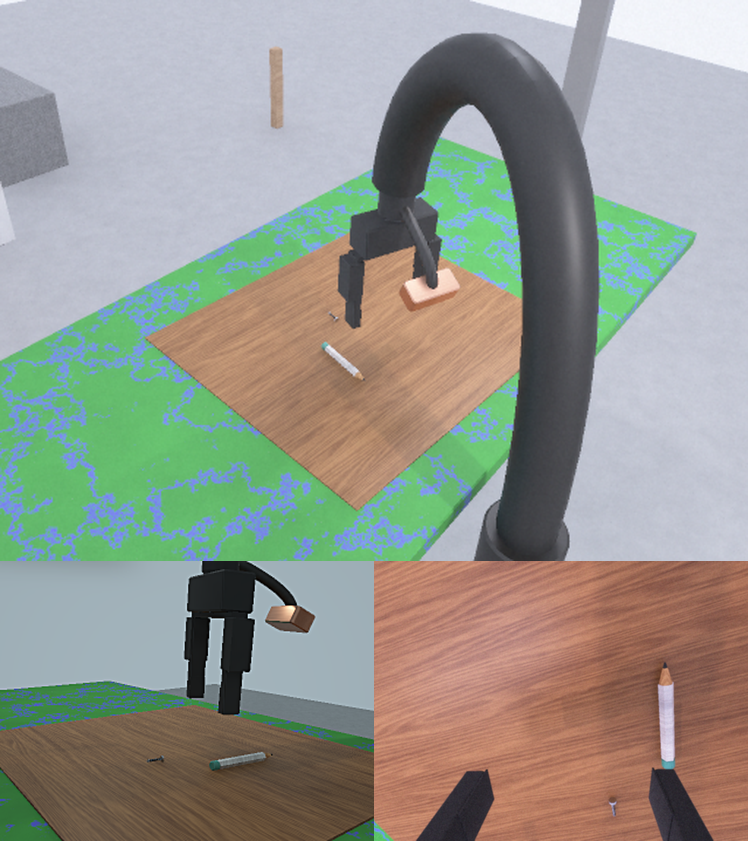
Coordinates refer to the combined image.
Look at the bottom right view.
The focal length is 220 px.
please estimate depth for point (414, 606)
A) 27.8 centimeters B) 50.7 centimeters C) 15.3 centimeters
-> C)
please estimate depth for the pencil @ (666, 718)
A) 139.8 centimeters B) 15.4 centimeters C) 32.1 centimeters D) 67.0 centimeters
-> B)
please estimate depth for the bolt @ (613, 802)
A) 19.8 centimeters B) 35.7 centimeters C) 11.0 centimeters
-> A)
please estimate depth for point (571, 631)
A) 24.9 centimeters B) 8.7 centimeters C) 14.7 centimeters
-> C)
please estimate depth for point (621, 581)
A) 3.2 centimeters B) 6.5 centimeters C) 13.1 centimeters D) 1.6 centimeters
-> C)
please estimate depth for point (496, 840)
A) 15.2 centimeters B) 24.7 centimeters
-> B)
